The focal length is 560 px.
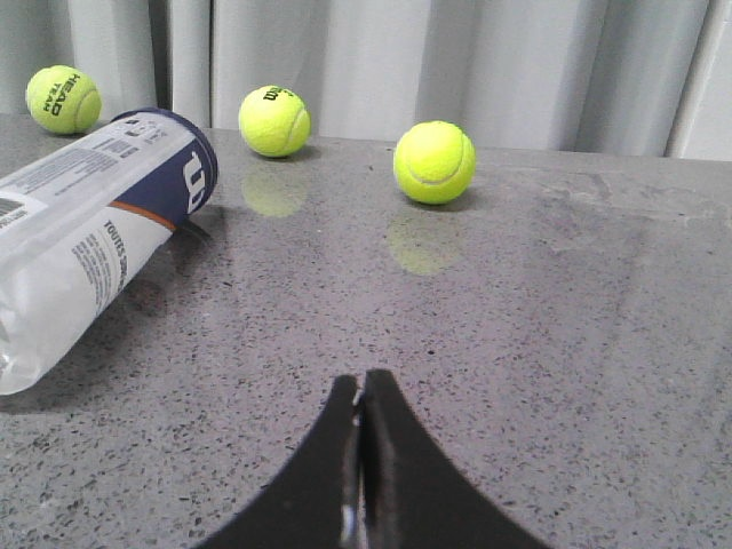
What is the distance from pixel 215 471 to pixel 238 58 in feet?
1.673

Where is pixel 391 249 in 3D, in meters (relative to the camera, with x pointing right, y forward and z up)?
(0.020, 0.379, 0.008)

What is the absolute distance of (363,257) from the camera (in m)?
0.365

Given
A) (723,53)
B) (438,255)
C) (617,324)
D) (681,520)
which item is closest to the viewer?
(681,520)

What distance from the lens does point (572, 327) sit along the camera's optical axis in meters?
0.306

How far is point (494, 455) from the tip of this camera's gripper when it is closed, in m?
0.119

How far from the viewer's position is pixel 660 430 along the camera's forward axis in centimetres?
23.6

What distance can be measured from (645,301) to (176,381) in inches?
10.53

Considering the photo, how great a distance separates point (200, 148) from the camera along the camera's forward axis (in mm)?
374

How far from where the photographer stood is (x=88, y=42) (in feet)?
1.994

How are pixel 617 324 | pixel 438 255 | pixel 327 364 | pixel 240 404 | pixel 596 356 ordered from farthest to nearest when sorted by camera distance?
pixel 438 255, pixel 617 324, pixel 596 356, pixel 327 364, pixel 240 404

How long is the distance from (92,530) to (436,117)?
0.563m

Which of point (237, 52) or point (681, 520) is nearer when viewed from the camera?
point (681, 520)

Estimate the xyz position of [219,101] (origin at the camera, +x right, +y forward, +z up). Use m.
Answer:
(-0.161, 0.637, 0.180)

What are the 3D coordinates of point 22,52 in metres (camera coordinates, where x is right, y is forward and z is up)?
(-0.376, 0.627, 0.231)

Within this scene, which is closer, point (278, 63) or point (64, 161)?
point (64, 161)

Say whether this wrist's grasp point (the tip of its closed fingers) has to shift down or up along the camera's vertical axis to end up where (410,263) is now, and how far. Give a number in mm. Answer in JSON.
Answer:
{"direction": "up", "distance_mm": 30}

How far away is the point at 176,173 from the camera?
13.17 inches

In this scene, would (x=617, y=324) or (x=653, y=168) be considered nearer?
(x=617, y=324)

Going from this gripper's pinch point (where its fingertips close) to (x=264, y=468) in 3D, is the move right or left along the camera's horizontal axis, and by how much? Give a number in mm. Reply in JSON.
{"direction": "left", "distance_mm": 38}

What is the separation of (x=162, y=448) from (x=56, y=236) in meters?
0.097

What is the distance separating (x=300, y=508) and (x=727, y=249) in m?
0.447

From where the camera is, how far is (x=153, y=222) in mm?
298

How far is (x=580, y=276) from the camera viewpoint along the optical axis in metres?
0.363

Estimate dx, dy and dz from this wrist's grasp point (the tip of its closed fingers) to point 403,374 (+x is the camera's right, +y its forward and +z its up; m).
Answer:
(0.016, 0.142, -0.020)

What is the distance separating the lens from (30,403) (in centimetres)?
22.7

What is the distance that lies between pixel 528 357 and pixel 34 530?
0.698 ft
